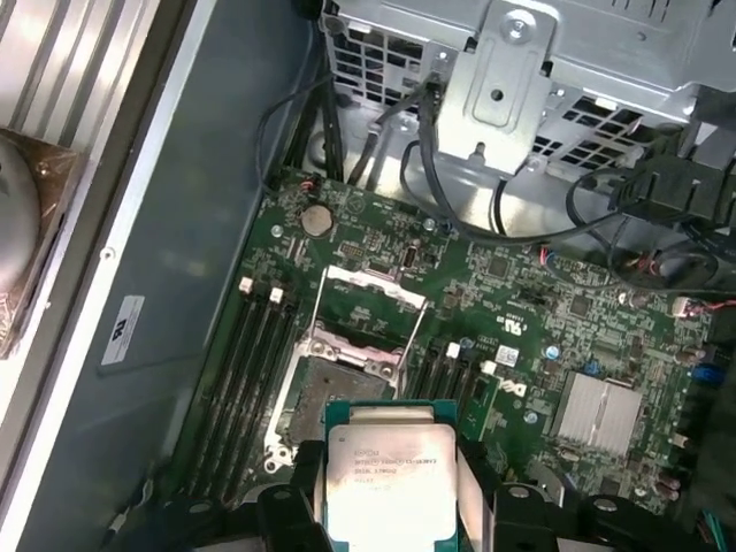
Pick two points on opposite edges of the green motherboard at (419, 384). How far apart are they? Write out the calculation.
Real size ≈ 30.2 cm
Edges: (217, 326), (668, 456)
Size in pixels = sqrt((668 - 217)^2 + (456 - 326)^2) = 469 px
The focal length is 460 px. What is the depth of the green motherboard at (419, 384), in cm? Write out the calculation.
Distance = focal length * real size / size in pixels = 460 * 30.2 / 469 = 29.6 cm
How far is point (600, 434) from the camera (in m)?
0.281
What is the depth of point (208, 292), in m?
0.271
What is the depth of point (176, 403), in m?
0.282
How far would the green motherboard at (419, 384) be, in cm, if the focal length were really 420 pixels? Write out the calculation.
Distance = focal length * real size / size in pixels = 420 * 30.2 / 469 = 27.0 cm
